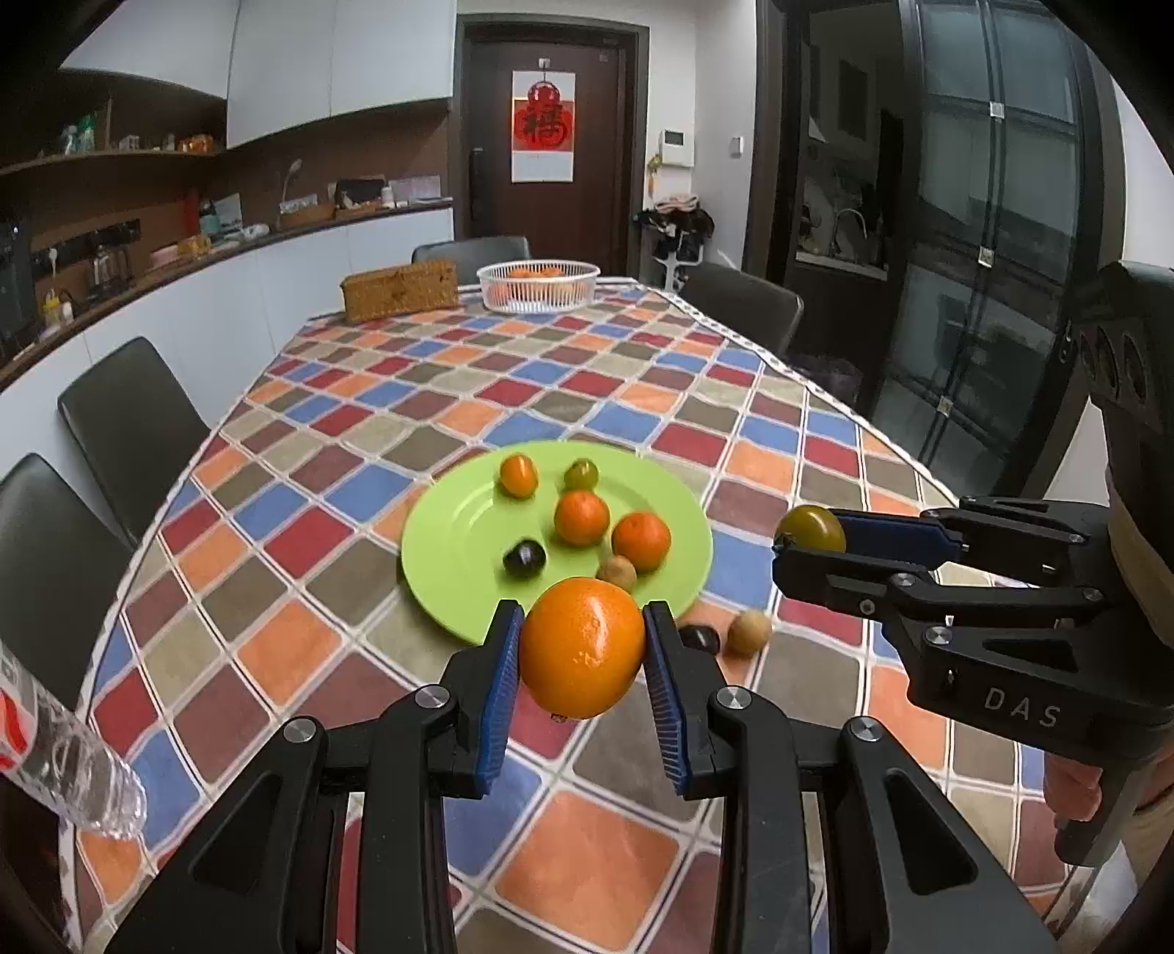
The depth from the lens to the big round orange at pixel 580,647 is 4.0 inches.
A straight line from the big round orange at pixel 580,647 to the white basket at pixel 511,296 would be 34.0 inches long.
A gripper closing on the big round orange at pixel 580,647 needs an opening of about 1.2 inches.
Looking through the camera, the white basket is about 32.8 inches away.
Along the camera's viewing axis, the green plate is 12.8 inches out.
